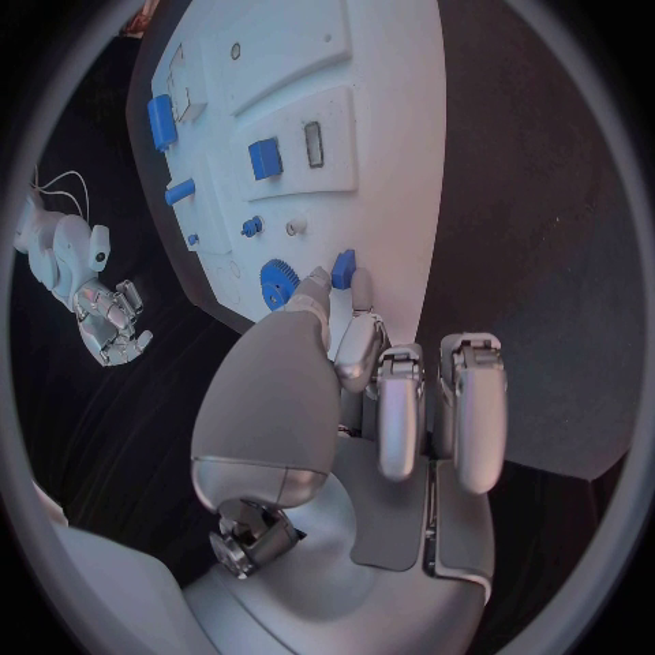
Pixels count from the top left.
<question>Guess how far pixel (x=214, y=169) is from the lens. Round it. Write numbers in words.</question>
<answer>fifteen centimetres</answer>
<question>How far is pixel (x=470, y=198) to the small blue peg at (x=344, y=266)? Round it. Write numbers in words. It may not be in the frame, in which case answer "absent".</question>
<answer>nine centimetres</answer>
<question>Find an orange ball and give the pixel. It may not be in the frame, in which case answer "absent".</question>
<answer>absent</answer>
